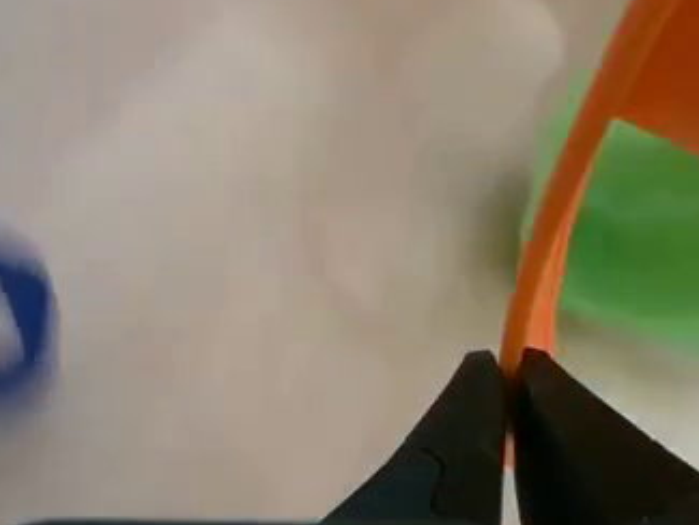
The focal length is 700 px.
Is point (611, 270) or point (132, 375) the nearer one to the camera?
point (132, 375)

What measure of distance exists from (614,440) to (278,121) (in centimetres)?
15.5

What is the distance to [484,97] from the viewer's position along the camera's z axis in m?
0.25

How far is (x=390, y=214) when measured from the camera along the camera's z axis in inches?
8.23

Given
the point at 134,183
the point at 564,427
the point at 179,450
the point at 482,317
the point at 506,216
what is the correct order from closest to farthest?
the point at 564,427
the point at 179,450
the point at 134,183
the point at 482,317
the point at 506,216

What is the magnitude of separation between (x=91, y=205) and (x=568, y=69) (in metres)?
0.19

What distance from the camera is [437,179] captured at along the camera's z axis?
0.22m

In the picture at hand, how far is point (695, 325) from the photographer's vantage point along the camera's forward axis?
20.4 centimetres

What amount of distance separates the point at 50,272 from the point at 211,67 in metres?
0.07

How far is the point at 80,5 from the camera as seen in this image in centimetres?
19.4

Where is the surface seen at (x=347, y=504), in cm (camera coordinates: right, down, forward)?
(0.0, 2.1, 6.2)

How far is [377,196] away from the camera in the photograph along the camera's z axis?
0.687 feet

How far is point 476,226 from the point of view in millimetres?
221

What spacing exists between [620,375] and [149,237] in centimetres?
15.1

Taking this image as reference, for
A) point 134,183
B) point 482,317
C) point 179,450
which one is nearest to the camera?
point 179,450

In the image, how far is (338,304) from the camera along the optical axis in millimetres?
190

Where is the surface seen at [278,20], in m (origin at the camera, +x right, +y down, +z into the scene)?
(-0.021, -0.076, 0.221)

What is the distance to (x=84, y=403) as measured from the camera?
0.511 feet

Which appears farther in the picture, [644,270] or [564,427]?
[644,270]

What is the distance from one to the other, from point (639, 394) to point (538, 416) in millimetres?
162

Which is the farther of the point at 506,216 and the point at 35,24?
the point at 506,216

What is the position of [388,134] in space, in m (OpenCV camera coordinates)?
(0.013, -0.041, 0.221)

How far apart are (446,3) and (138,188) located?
5.57 inches
